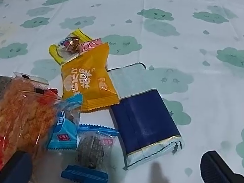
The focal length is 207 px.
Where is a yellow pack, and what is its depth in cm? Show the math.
Position in the image: (88, 77)
Endpoints: (63, 83), (108, 74)
Size in the image = √((108 - 63)² + (83 - 74)²) = 46 px
Physical size ≈ 4.9 cm
Distance from the camera = focal length · physical size / size in the image = 207 · 4.9 / 46 = 22.1 cm
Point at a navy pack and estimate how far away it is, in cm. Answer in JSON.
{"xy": [143, 122], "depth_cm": 19.7}
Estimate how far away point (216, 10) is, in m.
0.37
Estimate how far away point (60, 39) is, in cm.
32.7
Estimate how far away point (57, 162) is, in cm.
19.0
